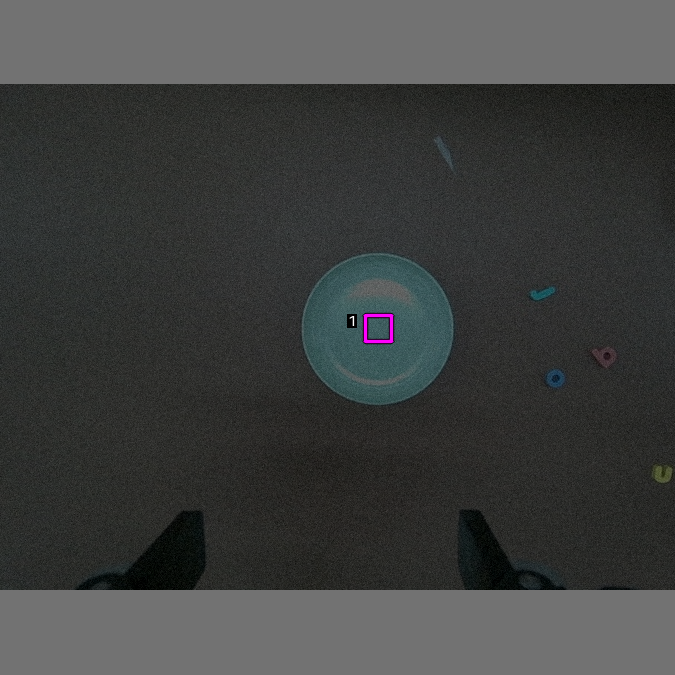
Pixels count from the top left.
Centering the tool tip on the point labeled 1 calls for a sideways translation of 1.3 inches to the right.
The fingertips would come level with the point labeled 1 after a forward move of 16.8 inches.
